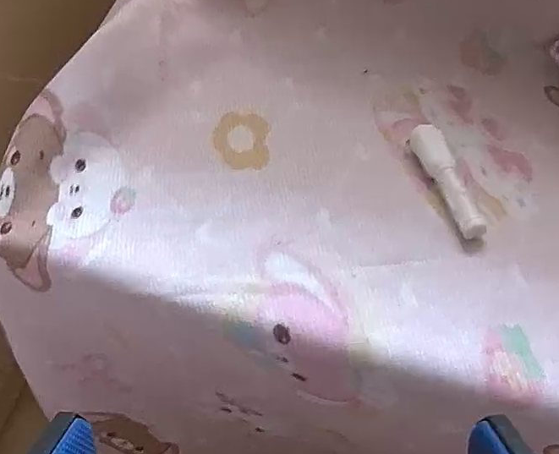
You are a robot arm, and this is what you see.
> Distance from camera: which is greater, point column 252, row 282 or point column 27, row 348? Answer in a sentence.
Of the two, point column 252, row 282 and point column 27, row 348, the farther is point column 27, row 348.
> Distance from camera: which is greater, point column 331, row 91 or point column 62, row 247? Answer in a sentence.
Of the two, point column 331, row 91 and point column 62, row 247, the farther is point column 331, row 91.
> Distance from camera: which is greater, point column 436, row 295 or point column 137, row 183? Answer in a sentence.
Of the two, point column 436, row 295 and point column 137, row 183, the farther is point column 137, row 183.
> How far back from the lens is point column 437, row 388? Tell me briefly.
The camera is separated from point column 437, row 388 by 149mm.
